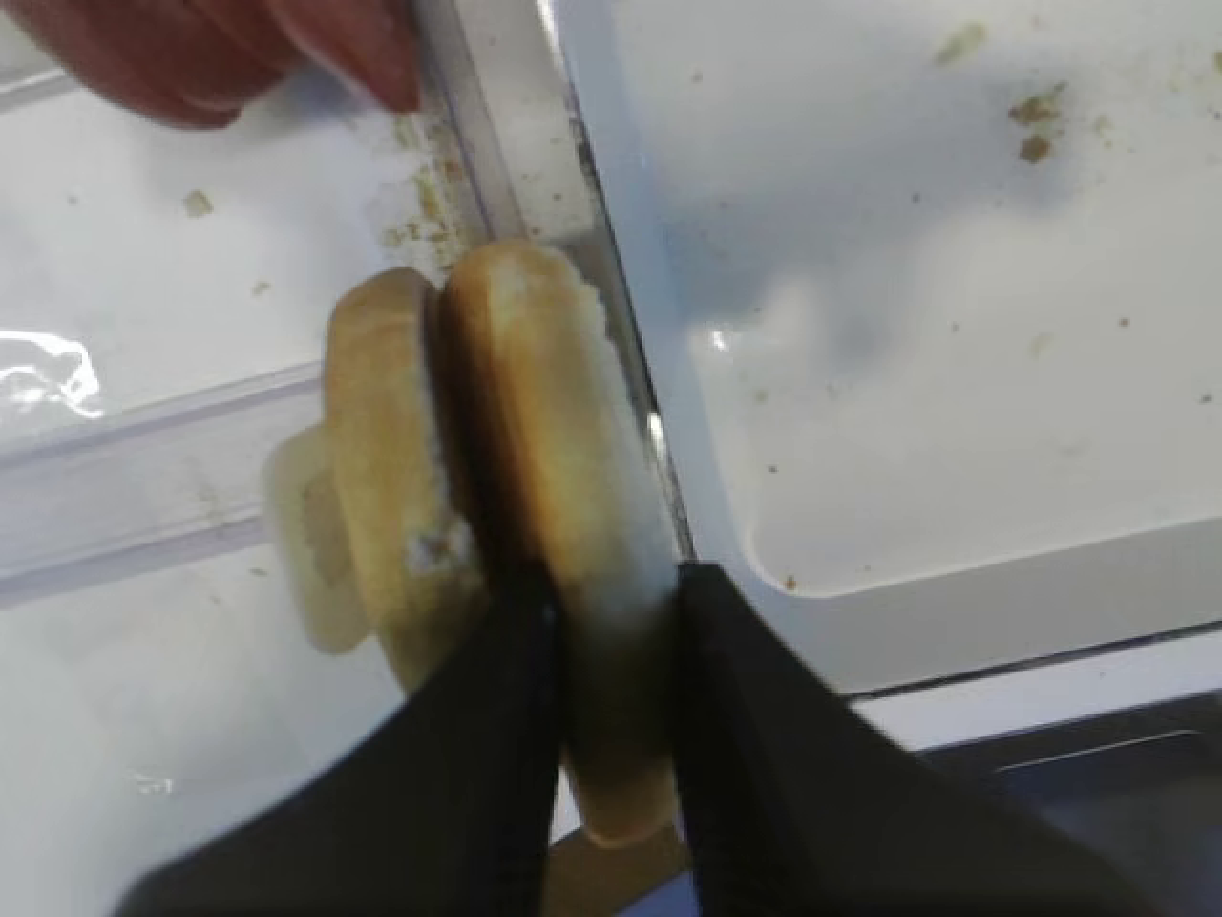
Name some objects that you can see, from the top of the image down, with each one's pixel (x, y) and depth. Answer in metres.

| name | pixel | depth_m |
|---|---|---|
| red sausage | [77, 33] | 0.128 |
| red sausage | [367, 42] | 0.129 |
| red sausage | [180, 48] | 0.135 |
| white plastic tray | [925, 293] | 0.191 |
| white plastic tray | [167, 297] | 0.197 |

